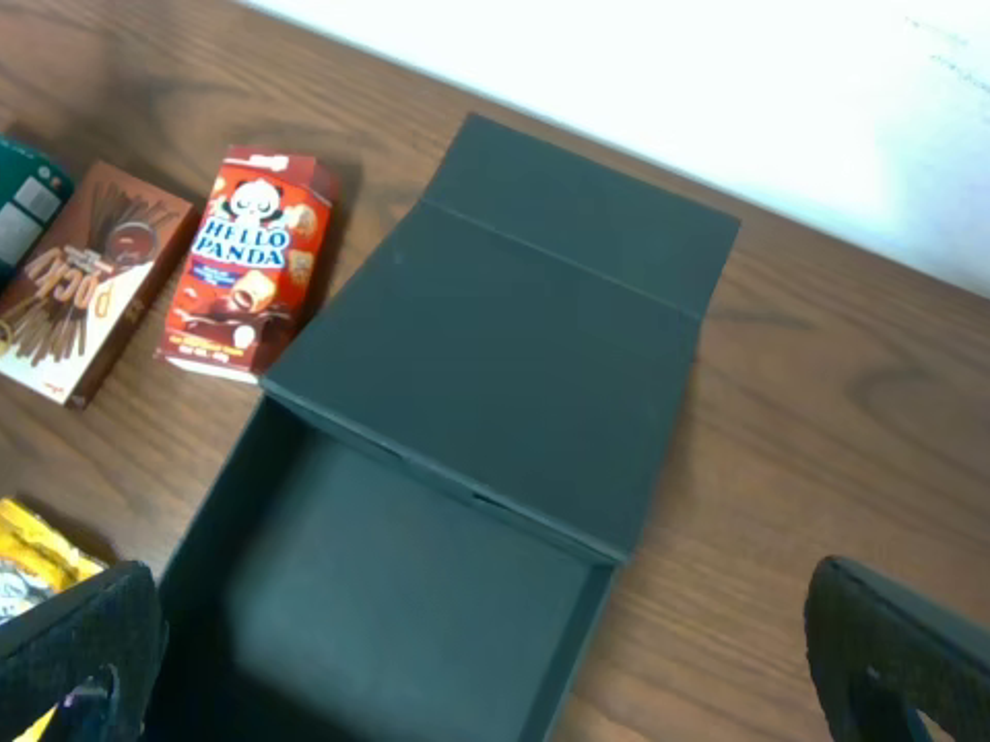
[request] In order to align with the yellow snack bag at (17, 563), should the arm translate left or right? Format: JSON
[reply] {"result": "left"}
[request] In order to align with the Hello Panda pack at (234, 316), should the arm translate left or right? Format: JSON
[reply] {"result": "left"}
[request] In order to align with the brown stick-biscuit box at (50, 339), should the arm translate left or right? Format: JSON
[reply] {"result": "left"}
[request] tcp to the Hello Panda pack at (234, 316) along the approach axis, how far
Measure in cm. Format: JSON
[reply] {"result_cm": 29.5}
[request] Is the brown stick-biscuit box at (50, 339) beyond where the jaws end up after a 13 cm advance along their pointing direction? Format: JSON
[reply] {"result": true}
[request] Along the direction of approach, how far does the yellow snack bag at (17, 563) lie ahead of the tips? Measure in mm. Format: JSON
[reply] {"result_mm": 221}
